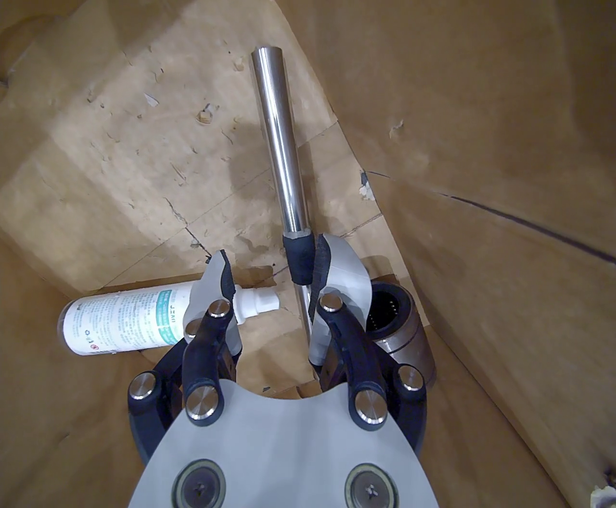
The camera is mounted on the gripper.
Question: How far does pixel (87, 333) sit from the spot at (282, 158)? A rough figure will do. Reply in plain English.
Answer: The segment joining the spot at (282, 158) and pixel (87, 333) has a length of 16 centimetres.

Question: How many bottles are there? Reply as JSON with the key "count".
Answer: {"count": 1}

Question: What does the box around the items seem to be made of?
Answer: Brown cardboard

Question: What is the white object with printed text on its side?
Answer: A bottle with a nozzle

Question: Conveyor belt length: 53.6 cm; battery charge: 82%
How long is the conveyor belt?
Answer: The conveyor belt is 53.6 cm long.

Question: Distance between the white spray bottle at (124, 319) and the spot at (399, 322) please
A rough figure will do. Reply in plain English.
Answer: The direct distance between the white spray bottle at (124, 319) and the spot at (399, 322) works out to 16 centimetres.

